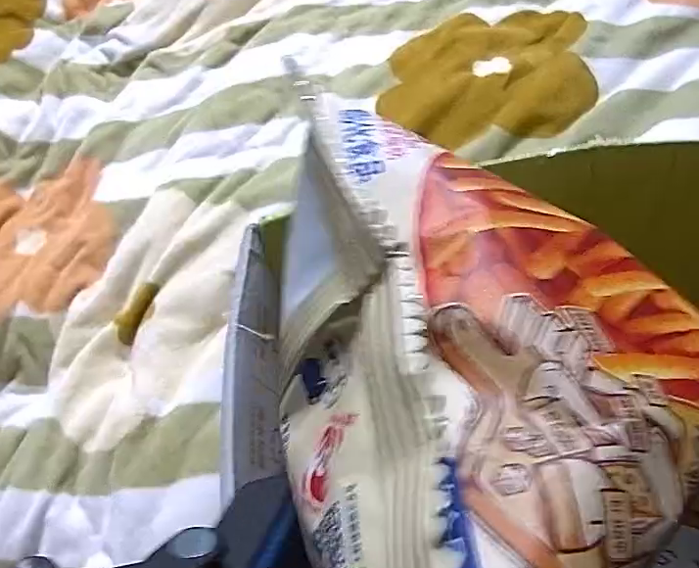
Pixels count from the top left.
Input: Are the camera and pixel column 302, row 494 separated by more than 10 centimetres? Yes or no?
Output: No.
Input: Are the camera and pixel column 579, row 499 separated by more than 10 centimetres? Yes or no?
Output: No.
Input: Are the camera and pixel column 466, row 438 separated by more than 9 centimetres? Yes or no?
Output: No.
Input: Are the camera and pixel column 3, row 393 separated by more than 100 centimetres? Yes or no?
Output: No.
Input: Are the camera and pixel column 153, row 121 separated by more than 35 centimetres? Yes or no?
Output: Yes.
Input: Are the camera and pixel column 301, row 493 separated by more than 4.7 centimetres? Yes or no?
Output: Yes.
